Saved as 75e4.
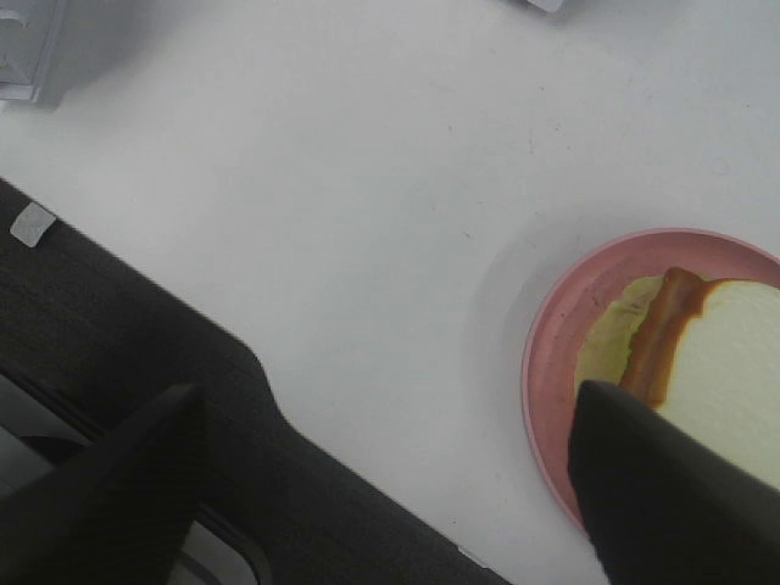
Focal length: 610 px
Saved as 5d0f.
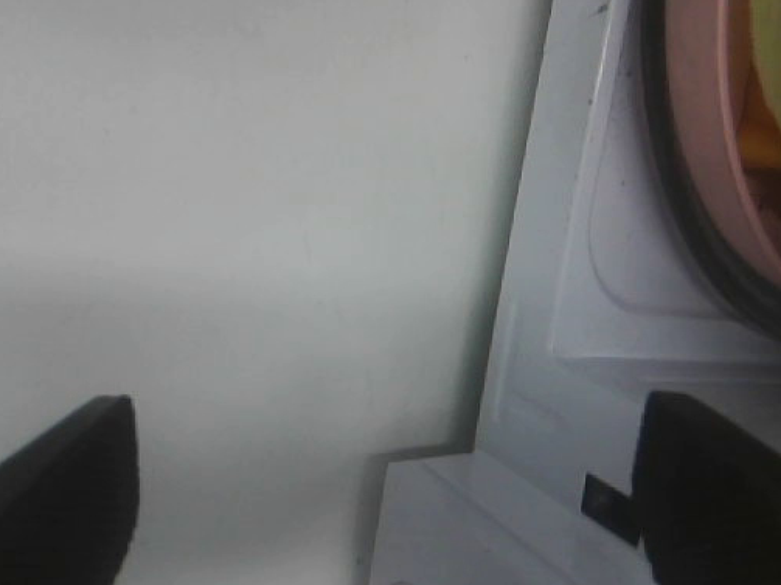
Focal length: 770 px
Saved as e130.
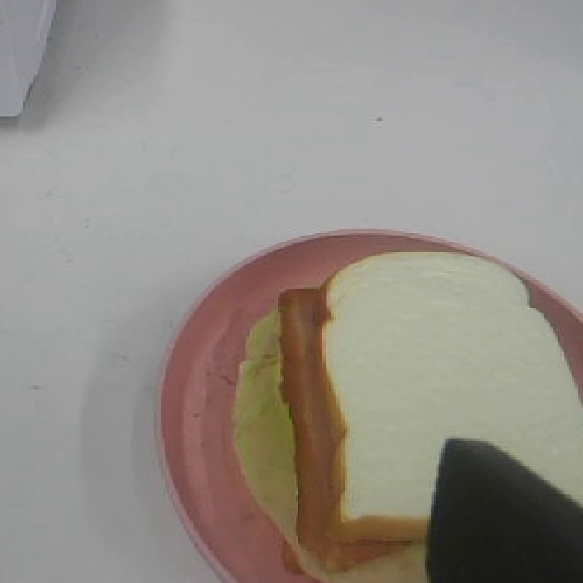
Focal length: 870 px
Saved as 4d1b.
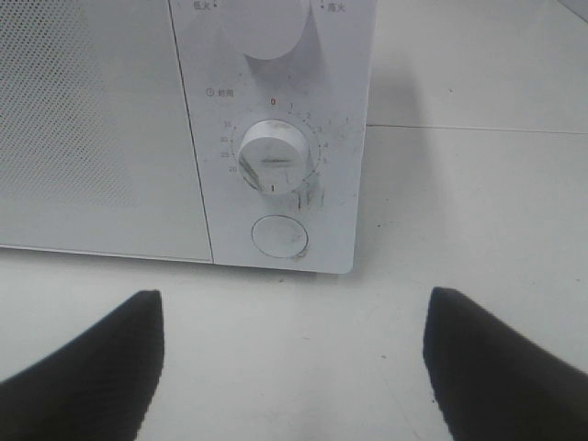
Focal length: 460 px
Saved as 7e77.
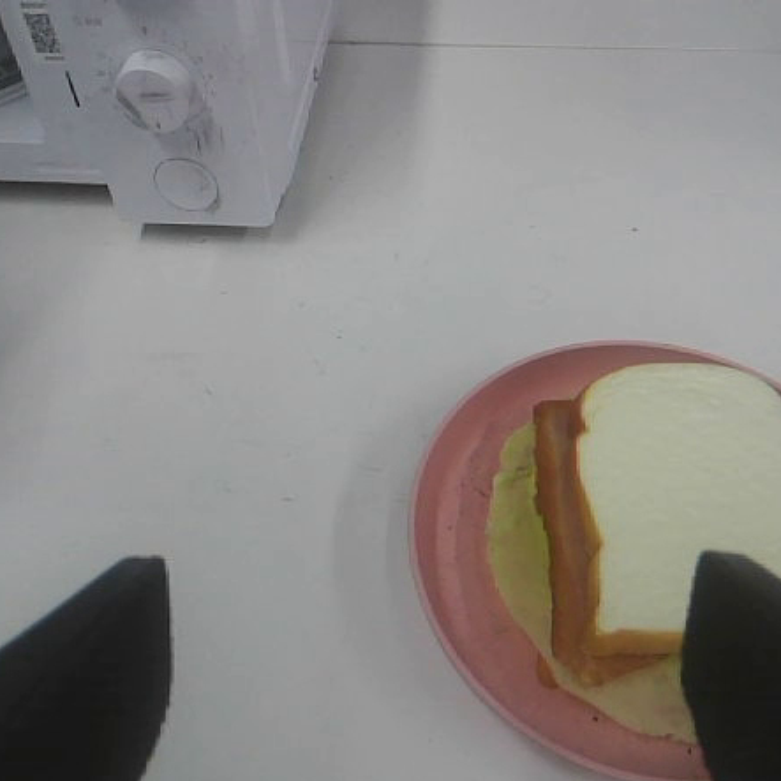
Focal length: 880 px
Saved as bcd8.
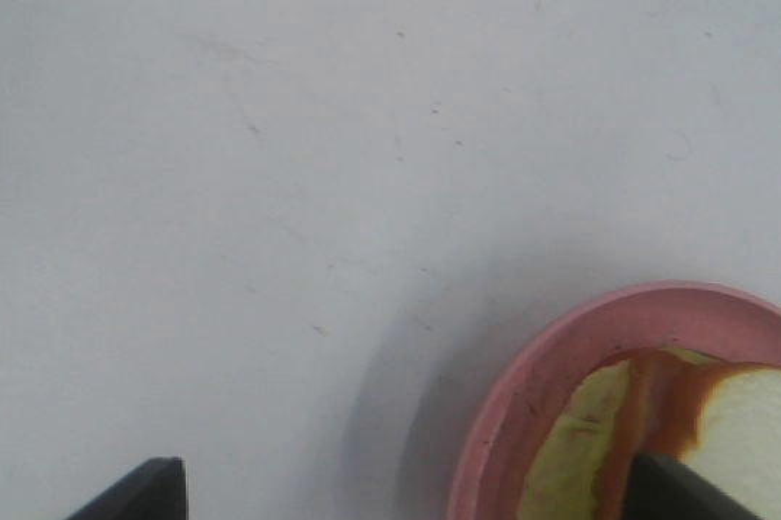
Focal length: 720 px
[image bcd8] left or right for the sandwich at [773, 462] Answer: right
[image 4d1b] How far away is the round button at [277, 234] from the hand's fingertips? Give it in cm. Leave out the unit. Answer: 16.4
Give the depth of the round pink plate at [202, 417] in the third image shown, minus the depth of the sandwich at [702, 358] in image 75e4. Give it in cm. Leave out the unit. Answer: 6.0
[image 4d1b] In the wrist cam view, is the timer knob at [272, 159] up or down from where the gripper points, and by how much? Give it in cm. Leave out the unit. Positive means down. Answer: -1.0
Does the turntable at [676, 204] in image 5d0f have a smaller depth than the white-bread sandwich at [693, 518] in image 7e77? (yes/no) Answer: yes
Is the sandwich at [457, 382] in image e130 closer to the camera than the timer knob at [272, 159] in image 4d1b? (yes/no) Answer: no
